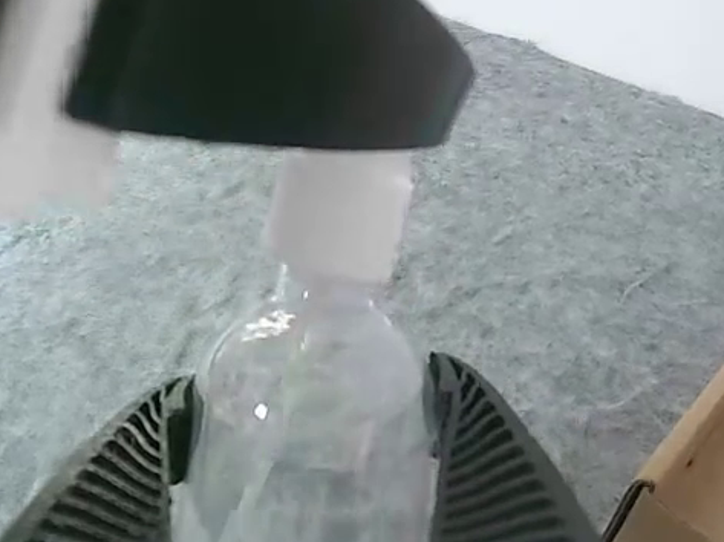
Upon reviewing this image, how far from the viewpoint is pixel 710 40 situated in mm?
411

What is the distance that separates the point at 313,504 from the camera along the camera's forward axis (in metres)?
0.127

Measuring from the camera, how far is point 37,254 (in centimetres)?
30.3

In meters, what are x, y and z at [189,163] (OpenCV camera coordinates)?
(-0.089, -0.055, 0.349)

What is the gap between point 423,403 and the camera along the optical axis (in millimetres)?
126

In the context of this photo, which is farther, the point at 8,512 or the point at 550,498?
the point at 8,512

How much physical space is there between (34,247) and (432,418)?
0.800 feet

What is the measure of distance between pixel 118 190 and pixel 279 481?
24.6 centimetres

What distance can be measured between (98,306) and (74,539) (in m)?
0.212

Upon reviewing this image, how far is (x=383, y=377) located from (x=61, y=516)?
57 mm

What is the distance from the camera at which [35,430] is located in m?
0.246

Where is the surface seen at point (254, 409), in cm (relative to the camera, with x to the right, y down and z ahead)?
(-1.9, 2.4, 12.1)

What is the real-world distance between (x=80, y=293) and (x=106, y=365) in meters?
0.041

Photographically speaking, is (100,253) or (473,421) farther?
(100,253)

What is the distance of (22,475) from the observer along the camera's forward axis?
0.772 feet

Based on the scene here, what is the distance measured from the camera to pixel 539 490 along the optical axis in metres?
0.096

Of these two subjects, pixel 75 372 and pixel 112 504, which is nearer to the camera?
pixel 112 504

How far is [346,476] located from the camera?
0.126m

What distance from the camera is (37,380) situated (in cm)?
26.0

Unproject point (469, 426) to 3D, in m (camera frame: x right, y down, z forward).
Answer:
(0.017, 0.025, 0.112)

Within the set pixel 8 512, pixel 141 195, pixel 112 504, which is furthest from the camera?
pixel 141 195

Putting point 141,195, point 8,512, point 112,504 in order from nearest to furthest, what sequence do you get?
point 112,504 < point 8,512 < point 141,195
